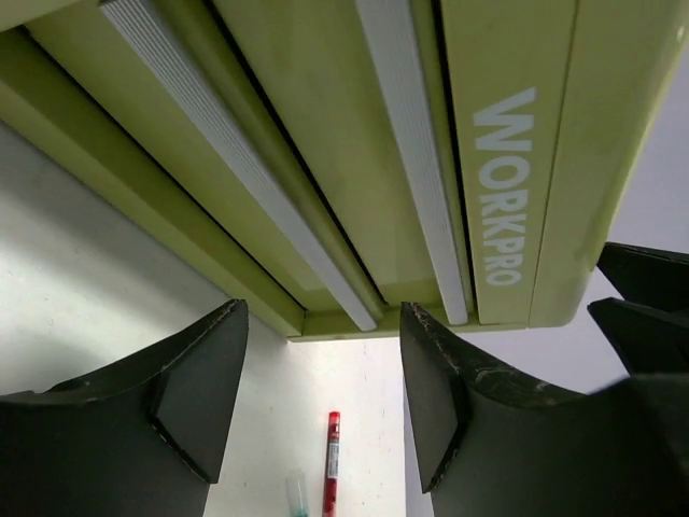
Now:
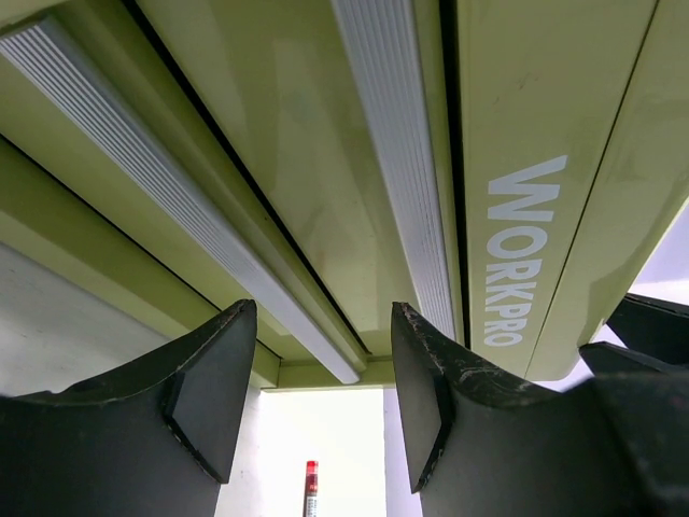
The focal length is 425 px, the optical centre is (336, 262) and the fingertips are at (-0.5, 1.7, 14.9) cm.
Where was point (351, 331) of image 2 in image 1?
[372, 283]
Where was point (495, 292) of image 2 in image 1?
[491, 225]
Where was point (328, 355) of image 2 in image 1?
[351, 304]
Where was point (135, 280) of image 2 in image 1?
[175, 215]
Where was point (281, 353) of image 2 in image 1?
[306, 305]
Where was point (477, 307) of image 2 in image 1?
[476, 241]
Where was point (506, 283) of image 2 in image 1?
[499, 215]
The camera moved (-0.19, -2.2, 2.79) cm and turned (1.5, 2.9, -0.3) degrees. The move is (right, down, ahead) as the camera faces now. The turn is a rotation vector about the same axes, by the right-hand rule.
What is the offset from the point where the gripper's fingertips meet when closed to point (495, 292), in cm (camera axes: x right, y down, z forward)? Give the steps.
Same point in image 1: (491, 225)
Lens distortion: small
Without the rotation = (491, 225) rotated by (-1.5, -2.9, 0.3) degrees = (467, 237)
Shift in y = 237 - 292 = -55 px
Pixels from centre = 237 - 262 = -25 px
Depth = (focal length × move down - pixels from centre × move ahead) / shift = (425 × (-2.2) - (-25) × 2.79) / (-55) = (-935 - (-69.75)) / (-55) = -865.25 / (-55) = 15.7 cm
Right of the camera = (x - centre x) × depth / focal length = (495 - 336) × 15.7 / 425 = 5.9 cm
Down from the camera = (y - centre y) × depth / focal length = (292 - 262) × 15.7 / 425 = 1.1 cm
Offset = (right, down, depth) - fingertips = (5.9, 1.1, 15.7) - (-0.5, 1.7, 14.9) = (6.4, -0.6, 0.8) cm
If I closed now, would that point be between the fingertips? no
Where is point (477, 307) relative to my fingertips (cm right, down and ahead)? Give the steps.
Same point in image 1: (476, 241)
Lens distortion: small
Without the rotation = (476, 241) rotated by (-1.5, -2.9, 0.3) degrees = (452, 253)
Shift in y = 253 - 307 = -54 px
Pixels from centre = 253 - 262 = -9 px
Depth = (focal length × move down - pixels from centre × move ahead) / shift = (425 × (-2.2) - (-9) × 2.79) / (-54) = (-935 - (-25.11)) / (-54) = -909.89 / (-54) = 16.8 cm
Right of the camera = (x - centre x) × depth / focal length = (477 - 336) × 16.8 / 425 = 5.6 cm
Down from the camera = (y - centre y) × depth / focal length = (307 - 262) × 16.8 / 425 = 1.8 cm
Offset = (right, down, depth) - fingertips = (5.6, 1.8, 16.8) - (-0.5, 1.7, 14.9) = (6.1, 0.1, 1.9) cm
If I closed now, would that point be between the fingertips? no
